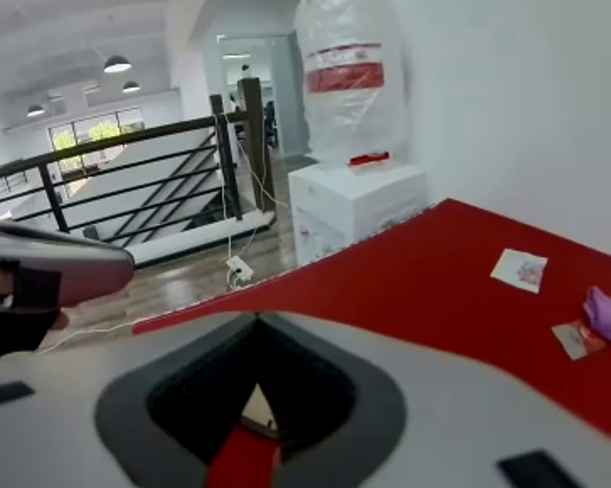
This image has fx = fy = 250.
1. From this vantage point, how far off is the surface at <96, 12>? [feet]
Around 7.3ft
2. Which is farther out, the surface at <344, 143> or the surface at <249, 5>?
The surface at <249, 5>
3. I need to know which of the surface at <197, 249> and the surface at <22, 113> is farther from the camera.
The surface at <22, 113>
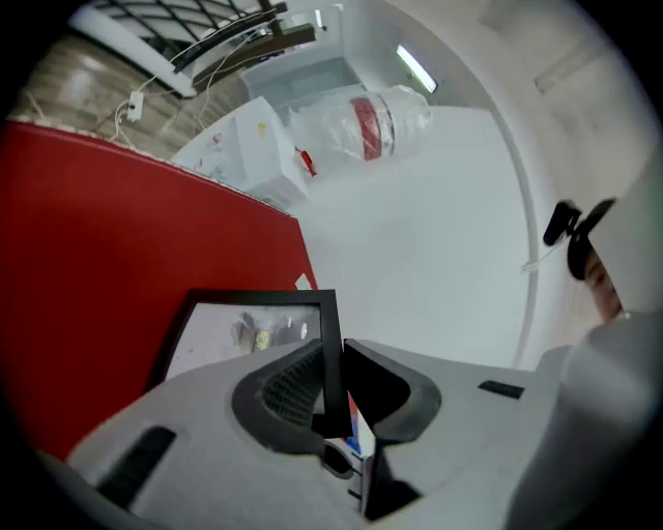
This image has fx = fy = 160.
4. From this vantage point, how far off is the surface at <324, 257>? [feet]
Around 2.3ft
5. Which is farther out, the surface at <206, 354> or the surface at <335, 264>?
The surface at <335, 264>
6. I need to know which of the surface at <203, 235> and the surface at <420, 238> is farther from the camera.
The surface at <420, 238>
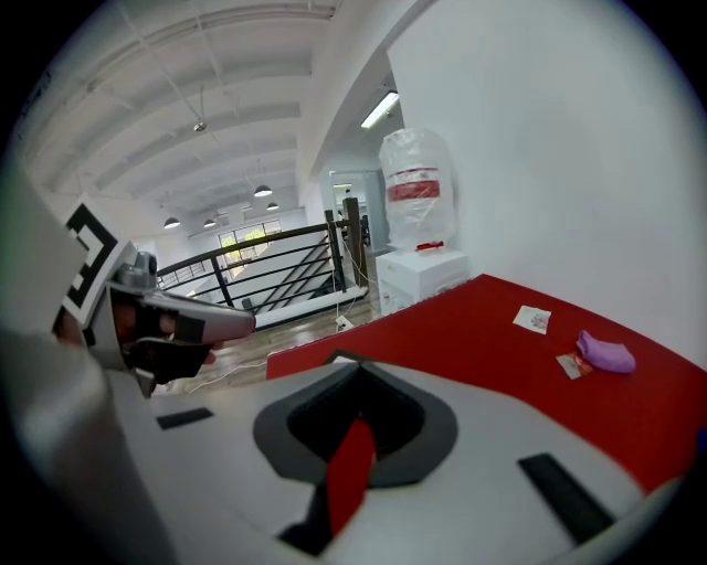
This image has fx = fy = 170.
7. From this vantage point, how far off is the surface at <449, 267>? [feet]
Around 1.9ft
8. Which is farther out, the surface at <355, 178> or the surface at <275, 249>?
The surface at <355, 178>
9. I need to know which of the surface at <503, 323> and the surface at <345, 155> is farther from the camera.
The surface at <345, 155>
